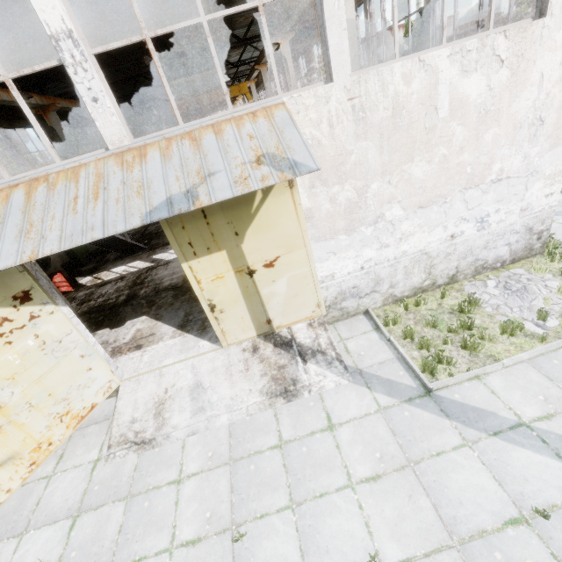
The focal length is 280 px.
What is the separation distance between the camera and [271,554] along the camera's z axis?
4.05 m

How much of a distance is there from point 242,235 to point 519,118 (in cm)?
634

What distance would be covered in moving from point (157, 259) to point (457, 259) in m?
13.0

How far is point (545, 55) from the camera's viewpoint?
214 inches

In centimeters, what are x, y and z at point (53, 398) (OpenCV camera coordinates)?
(-484, 249, 596)

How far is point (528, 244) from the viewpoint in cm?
764

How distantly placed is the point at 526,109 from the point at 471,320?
4.54 meters

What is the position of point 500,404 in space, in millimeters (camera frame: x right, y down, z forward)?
(3859, 2164, 4930)

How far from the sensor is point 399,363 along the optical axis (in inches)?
242

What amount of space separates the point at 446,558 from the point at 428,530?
0.99ft

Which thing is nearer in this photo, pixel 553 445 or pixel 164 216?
pixel 164 216

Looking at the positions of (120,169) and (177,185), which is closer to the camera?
(177,185)

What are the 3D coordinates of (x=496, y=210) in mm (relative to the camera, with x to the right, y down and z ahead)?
(5307, -1740, 6918)

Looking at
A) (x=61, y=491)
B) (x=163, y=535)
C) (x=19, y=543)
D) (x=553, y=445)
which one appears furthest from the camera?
(x=61, y=491)

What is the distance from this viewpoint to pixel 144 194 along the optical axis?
14.0 feet

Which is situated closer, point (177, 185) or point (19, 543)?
point (177, 185)

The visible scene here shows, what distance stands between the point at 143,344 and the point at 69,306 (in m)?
4.89

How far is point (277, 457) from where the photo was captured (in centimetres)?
515

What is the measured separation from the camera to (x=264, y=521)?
4.40 metres

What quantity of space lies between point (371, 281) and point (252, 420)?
4.36 metres

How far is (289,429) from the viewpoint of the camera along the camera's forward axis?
5527mm

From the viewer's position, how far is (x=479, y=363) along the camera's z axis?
567 centimetres

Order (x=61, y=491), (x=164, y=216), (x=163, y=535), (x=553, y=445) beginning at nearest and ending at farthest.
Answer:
(x=164, y=216)
(x=553, y=445)
(x=163, y=535)
(x=61, y=491)
